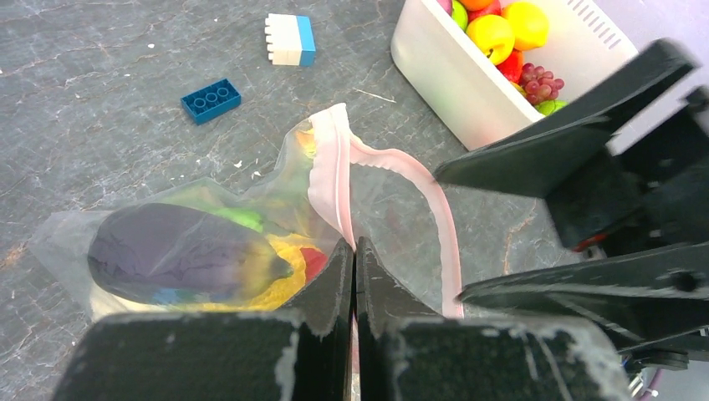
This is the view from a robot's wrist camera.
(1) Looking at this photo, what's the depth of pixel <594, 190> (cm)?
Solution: 19.3
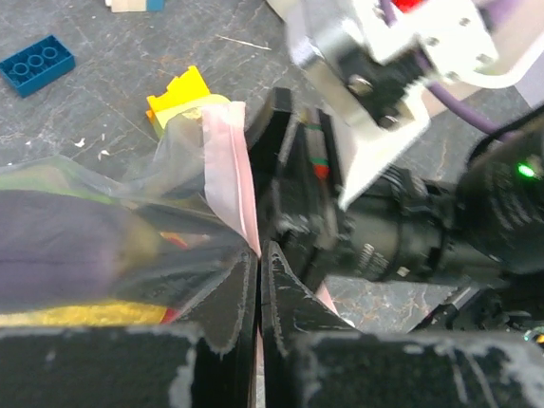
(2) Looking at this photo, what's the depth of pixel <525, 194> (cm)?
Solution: 14.6
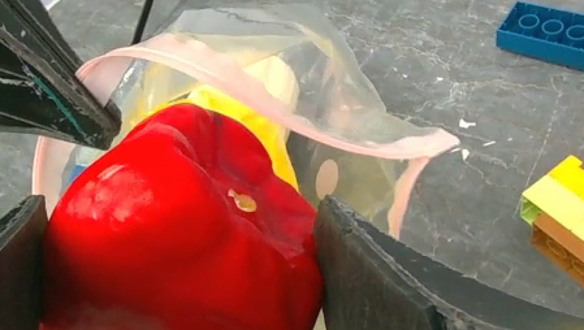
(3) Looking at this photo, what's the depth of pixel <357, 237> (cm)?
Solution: 11.7
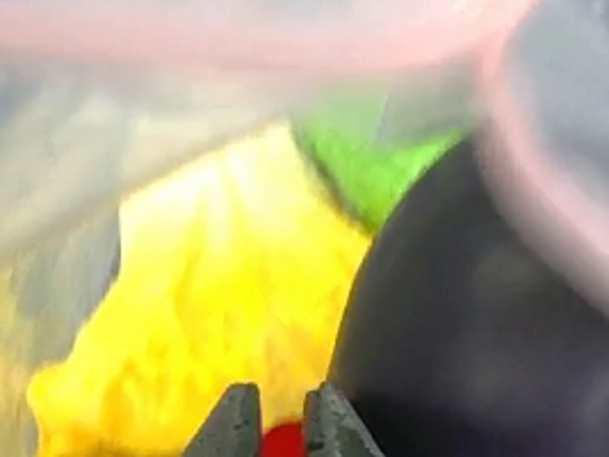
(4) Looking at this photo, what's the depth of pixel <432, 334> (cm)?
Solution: 13.0
